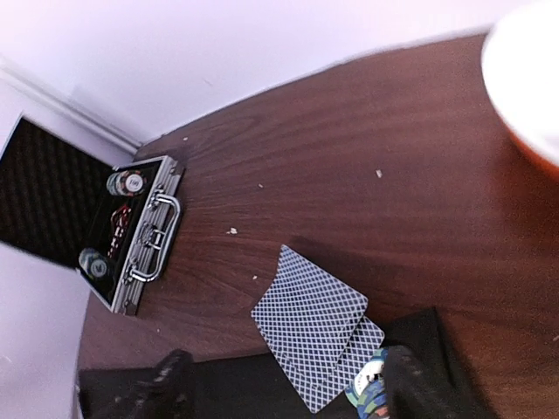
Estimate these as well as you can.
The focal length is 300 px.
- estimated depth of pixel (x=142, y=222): 13 in.
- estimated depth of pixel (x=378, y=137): 8 in.
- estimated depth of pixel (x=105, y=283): 14 in.
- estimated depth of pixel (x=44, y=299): 16 in.
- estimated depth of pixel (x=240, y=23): 10 in.
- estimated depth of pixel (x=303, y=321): 7 in.
